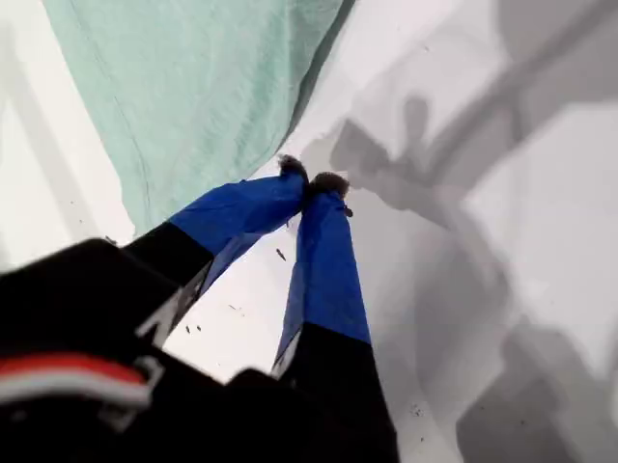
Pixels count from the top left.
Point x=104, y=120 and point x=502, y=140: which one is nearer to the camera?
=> point x=502, y=140
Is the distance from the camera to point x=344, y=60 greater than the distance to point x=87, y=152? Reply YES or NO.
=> NO
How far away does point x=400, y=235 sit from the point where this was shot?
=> 16.9 centimetres
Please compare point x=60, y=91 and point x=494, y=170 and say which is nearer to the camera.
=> point x=494, y=170
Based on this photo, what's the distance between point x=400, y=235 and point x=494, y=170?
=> 3.9 centimetres
